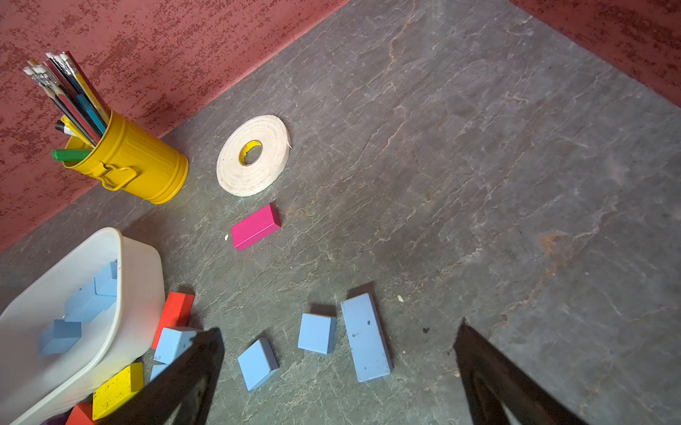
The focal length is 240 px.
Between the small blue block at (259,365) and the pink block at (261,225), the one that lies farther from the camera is the pink block.
